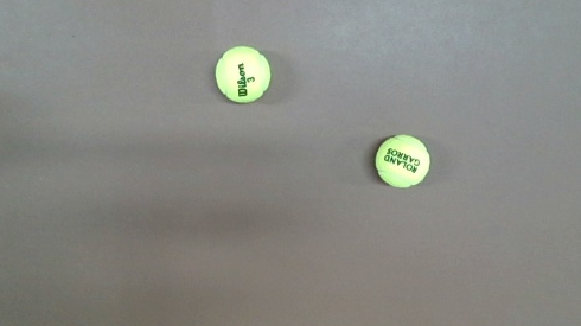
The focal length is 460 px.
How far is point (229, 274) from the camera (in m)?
0.670
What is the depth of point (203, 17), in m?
0.592
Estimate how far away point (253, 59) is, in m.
0.553
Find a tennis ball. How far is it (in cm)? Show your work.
Location: (243, 72)
Opposite edges: (243, 46), (243, 102)
Size in pixels = 102 - 46 = 56 px
Real size ≈ 6.7 cm
Depth = focal length × real size / size in pixels = 460 × 6.7 / 56 = 55.0 cm
